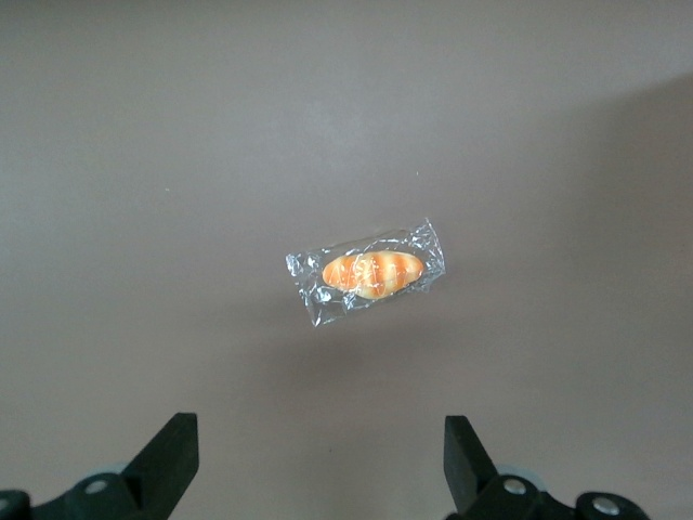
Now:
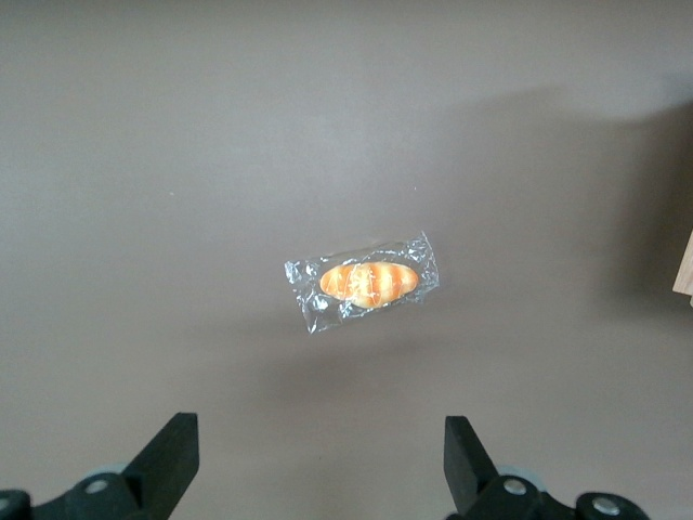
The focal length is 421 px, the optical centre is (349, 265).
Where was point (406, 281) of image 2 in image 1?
[411, 269]
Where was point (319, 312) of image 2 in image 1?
[323, 305]
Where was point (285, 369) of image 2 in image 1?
[290, 363]
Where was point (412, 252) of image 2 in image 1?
[415, 240]
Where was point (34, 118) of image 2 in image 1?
[23, 116]
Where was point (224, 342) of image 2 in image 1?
[228, 338]
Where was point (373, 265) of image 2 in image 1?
[376, 255]
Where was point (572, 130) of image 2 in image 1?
[581, 106]
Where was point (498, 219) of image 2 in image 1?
[505, 202]
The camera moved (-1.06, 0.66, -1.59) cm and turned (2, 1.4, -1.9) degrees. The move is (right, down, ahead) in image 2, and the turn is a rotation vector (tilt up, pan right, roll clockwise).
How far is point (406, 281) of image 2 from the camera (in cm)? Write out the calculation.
Same point in image 1: (411, 269)
Lens distortion: small
Without the rotation = (411, 269) rotated by (-2, -1.4, 1.9) degrees = (400, 286)
Shift in x = 400 - 406 = -6 px, too small to triangulate
Depth ~ 56.9 cm
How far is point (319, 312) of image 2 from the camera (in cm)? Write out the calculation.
Same point in image 1: (323, 305)
Lens distortion: small
Without the rotation = (323, 305) rotated by (-2, -1.4, 1.9) degrees = (311, 319)
Shift in x = 311 - 319 = -8 px, too small to triangulate
Depth ~ 58.6 cm
